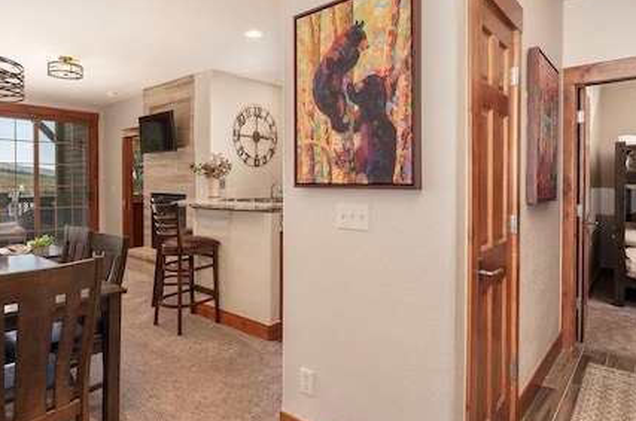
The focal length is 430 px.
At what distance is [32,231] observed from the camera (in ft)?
22.3

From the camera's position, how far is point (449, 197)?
154 centimetres

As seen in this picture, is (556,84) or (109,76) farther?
(109,76)

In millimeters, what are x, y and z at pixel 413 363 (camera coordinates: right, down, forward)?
(355, 576, 1657)

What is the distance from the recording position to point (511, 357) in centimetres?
220

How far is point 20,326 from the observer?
1.38 m

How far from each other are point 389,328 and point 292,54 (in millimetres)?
1274

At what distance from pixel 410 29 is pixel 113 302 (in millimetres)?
1729

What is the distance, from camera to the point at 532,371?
2603 mm

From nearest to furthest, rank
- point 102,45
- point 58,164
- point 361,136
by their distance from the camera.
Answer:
point 361,136 < point 102,45 < point 58,164

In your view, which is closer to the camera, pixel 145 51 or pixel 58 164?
pixel 145 51

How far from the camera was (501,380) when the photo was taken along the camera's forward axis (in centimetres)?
211

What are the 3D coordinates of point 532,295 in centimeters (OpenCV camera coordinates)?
(124, 49, 259)

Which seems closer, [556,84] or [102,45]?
[556,84]

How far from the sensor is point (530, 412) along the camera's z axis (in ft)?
7.97

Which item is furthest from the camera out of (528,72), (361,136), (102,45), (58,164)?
(58,164)

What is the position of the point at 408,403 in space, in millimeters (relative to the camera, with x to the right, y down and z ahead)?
(342, 737, 1680)

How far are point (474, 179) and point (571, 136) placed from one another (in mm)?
2043

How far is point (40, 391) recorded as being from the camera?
4.90ft

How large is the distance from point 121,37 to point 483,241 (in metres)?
3.84

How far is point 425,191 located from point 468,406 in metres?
0.83

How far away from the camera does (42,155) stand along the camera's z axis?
684 cm

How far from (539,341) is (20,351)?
2.75 metres
